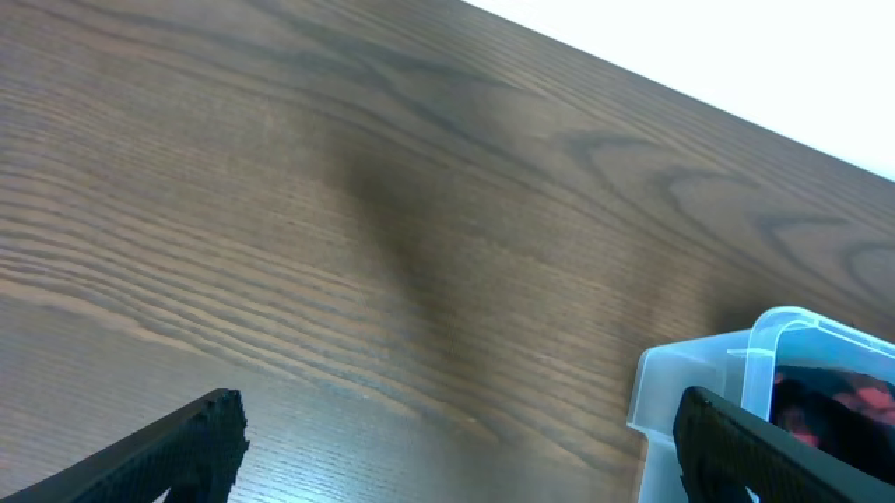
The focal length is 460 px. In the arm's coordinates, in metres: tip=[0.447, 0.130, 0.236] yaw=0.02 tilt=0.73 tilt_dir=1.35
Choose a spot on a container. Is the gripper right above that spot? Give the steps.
Container: at (859, 351)
Going straight down, the gripper lands at: (376, 379)
Error right in the image ~ 0.262 m
Error up in the image ~ 0.019 m
Image right, in the arm's axes = (cos(yaw), sin(yaw)) = (cos(0.02), sin(0.02)) = (1.000, 0.020)
Image up, in the arm's axes = (-sin(yaw), cos(yaw)) = (-0.020, 1.000)
Move = error right * image right + error up * image up = 0.262 * (1.000, 0.020) + 0.019 * (-0.020, 1.000) = (0.262, 0.024) m
Goal = tip + move = (0.447, 0.130) + (0.262, 0.024) = (0.709, 0.154) m
Length of the move = sqrt(0.262**2 + 0.024**2) = 0.263 m
Lined up (within 0.02 m)? 0.263 >= 0.02, so no
